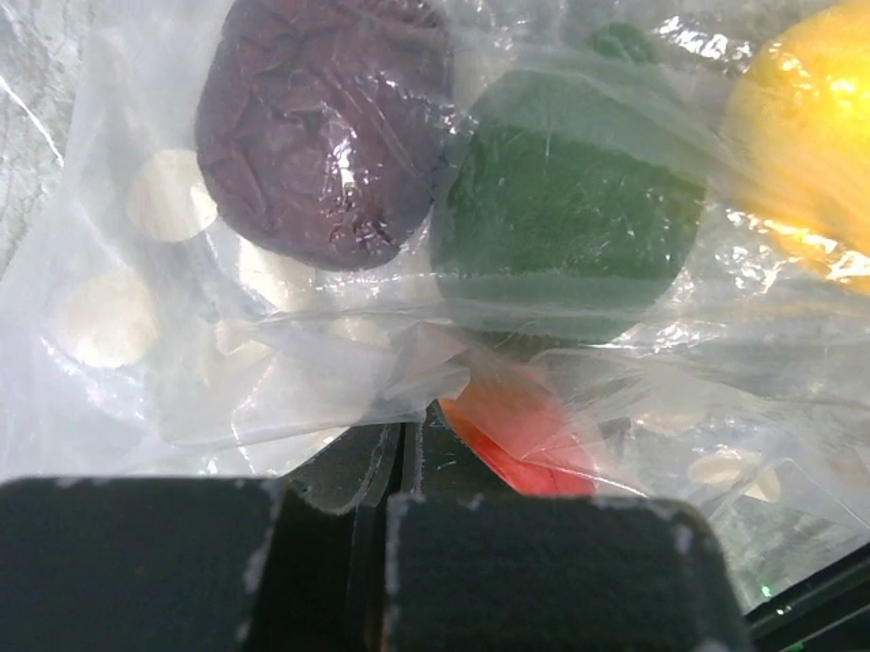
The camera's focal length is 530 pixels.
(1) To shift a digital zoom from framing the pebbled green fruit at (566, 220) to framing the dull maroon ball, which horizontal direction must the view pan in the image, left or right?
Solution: Left.
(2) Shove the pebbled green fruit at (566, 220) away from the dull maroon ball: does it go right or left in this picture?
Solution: Right.
